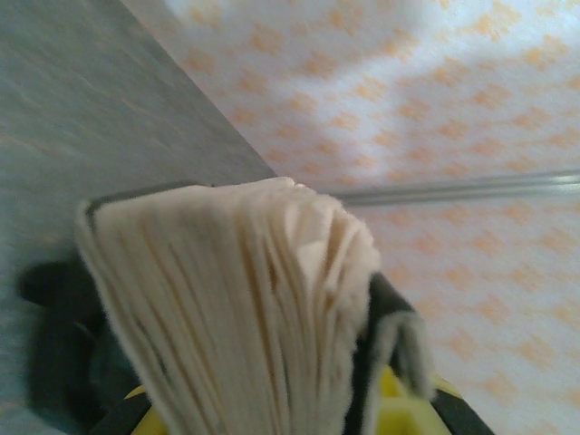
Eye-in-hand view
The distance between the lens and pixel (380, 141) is 28.4 inches.
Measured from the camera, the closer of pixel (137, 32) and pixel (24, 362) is pixel (24, 362).
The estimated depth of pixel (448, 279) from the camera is 29.9 inches.
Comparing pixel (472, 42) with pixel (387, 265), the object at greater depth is pixel (387, 265).
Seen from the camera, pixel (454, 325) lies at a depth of 28.4 inches.
